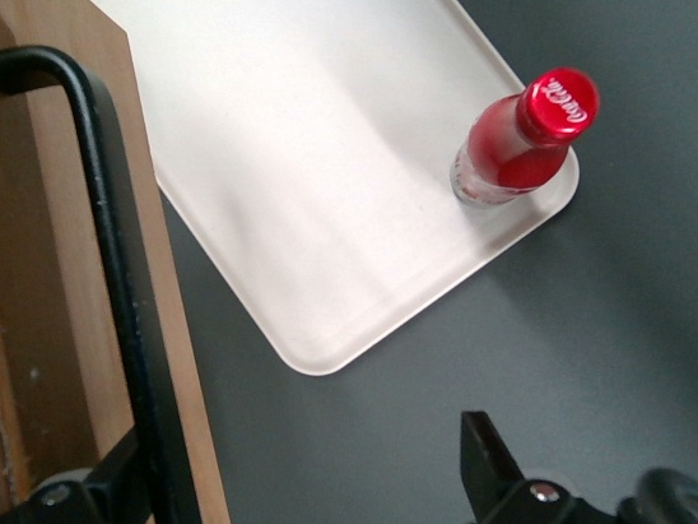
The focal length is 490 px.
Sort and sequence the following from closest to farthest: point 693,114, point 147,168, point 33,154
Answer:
point 33,154 < point 147,168 < point 693,114

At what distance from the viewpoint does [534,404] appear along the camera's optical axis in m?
0.38

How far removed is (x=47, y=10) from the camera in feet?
0.55

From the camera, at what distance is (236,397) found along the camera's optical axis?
399mm

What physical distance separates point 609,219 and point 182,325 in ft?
1.04

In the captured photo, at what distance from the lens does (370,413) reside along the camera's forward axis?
1.280ft

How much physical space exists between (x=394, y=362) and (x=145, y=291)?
0.935ft

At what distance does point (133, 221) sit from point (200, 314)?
0.938 feet

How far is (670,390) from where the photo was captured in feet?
1.21

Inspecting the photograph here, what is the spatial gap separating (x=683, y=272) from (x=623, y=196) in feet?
0.23

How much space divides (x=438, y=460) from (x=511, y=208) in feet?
0.67

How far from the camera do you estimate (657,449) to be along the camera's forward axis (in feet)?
1.22

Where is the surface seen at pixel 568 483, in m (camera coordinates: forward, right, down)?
(0.376, 0.167, 0.169)

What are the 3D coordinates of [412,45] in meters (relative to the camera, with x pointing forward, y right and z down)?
(0.375, 0.049, -0.168)

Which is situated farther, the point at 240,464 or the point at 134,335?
the point at 240,464

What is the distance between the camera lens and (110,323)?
6.74 inches

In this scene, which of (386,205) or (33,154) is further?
(386,205)

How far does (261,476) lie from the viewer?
400 millimetres

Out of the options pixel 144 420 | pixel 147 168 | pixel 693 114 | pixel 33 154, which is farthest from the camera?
pixel 693 114

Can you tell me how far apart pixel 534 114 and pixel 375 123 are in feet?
0.66

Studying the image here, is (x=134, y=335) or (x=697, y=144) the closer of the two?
(x=134, y=335)

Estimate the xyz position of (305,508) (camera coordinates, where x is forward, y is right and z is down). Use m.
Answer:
(0.397, -0.036, 0.198)

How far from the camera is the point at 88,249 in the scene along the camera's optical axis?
166 millimetres
